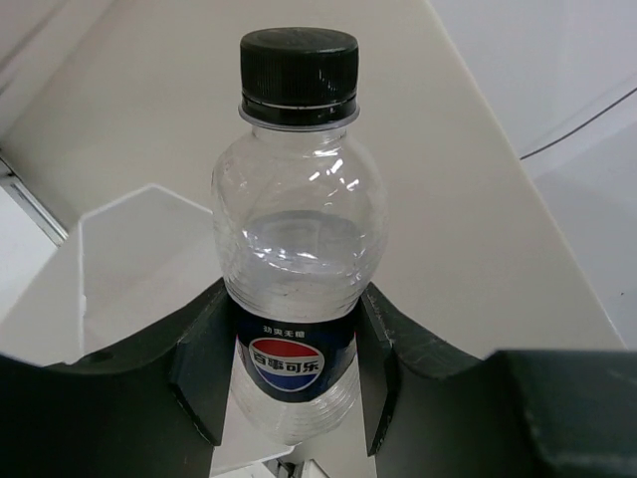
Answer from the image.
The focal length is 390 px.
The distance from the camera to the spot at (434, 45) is 44 centimeters.
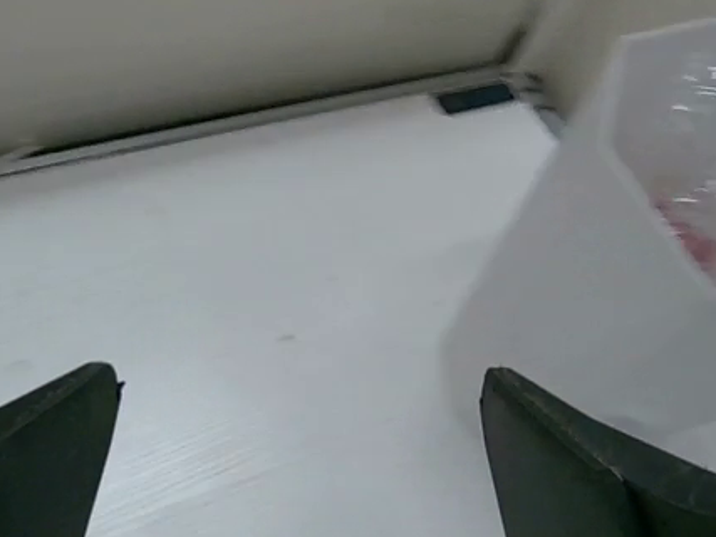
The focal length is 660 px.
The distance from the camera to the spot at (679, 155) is 47 centimeters.
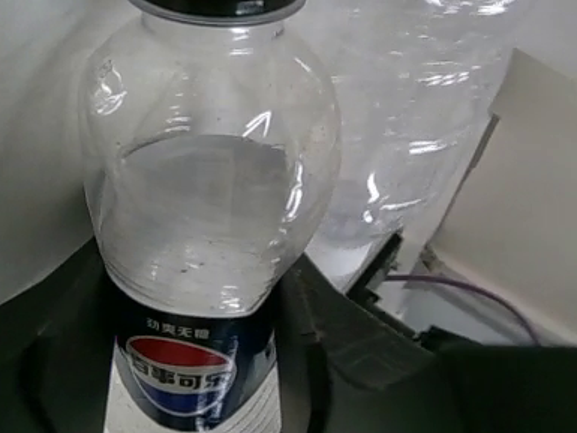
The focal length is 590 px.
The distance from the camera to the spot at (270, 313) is 13 centimeters.
